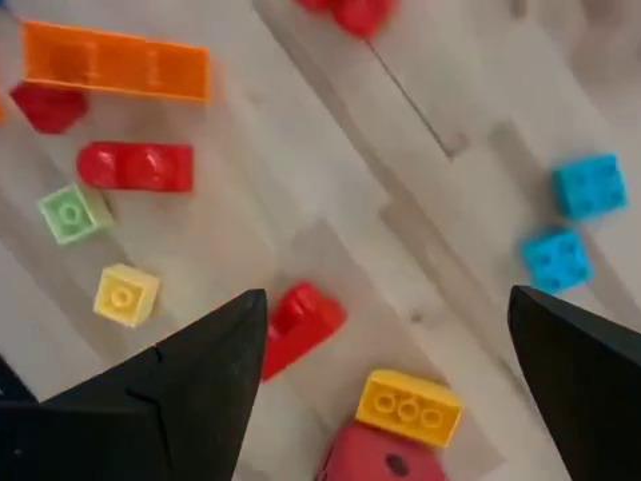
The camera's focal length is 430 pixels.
Operator: When you look at this picture and think about how far things are from the camera, which would you say is nearer, point (8, 378) or point (354, 103)? Format: JSON
Robot: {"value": "point (354, 103)"}
Operator: Straight-line distance, point (342, 227) to point (588, 342)? Give it in centimetres. Format: JSON
Robot: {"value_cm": 22.1}
Operator: From the camera, how far is point (460, 325)? Give it in centimetres. Format: JSON
Robot: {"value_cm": 28.6}
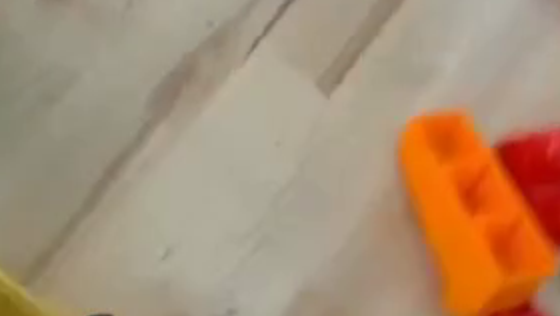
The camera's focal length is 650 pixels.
Operator: Straight-line distance, point (167, 167) to point (423, 133)? Give it in centimetres. Format: JSON
Robot: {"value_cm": 12.4}
Operator: From the camera, how far is point (423, 133)? Give it in centimetres. Format: JSON
Robot: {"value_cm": 31.8}
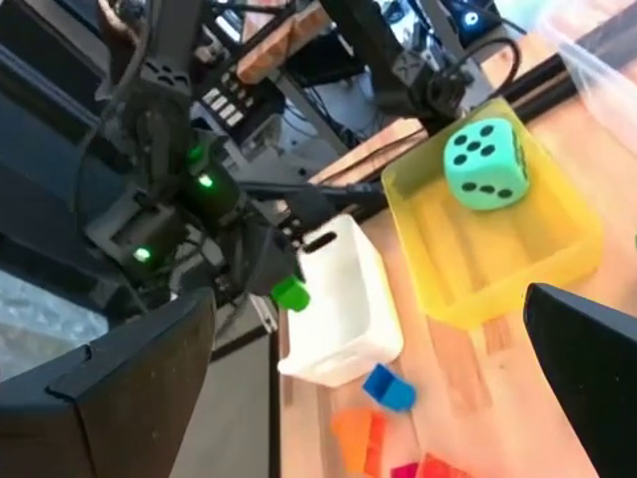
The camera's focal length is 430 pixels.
Operator: Straight-line distance, point (40, 327) to point (547, 28)? Give it in centimetres. Format: JSON
Robot: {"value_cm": 264.8}
Operator: From the camera, how far is point (540, 315)? Give it in centimetres. Format: JSON
Robot: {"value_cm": 9.9}
